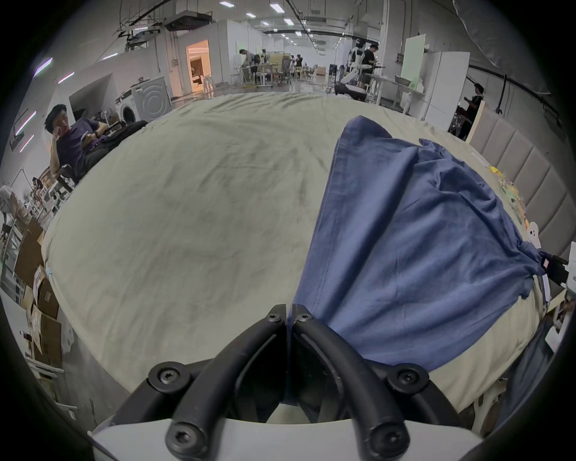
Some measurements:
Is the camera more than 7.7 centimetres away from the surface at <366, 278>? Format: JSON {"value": true}
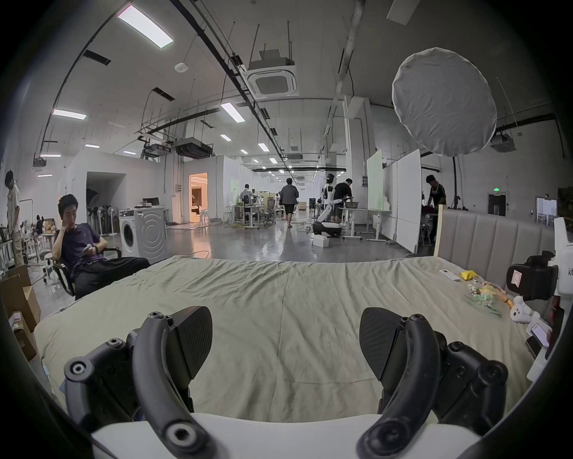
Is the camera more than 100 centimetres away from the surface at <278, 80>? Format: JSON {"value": true}
